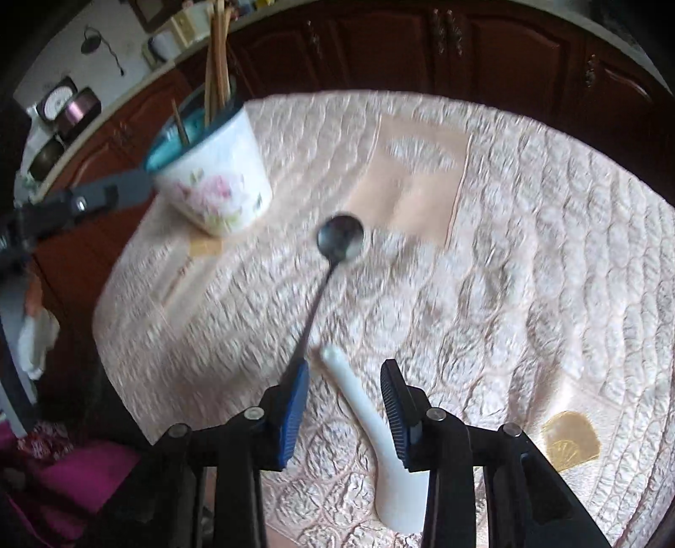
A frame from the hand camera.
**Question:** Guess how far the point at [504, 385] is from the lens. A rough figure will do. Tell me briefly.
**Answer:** Maybe 135 millimeters.

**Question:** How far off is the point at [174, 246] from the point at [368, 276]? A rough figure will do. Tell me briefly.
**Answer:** Around 241 millimeters.

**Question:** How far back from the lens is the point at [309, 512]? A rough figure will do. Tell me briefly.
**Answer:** Around 125 millimeters.

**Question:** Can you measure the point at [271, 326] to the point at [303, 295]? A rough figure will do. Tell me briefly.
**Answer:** My estimate is 35 millimeters.

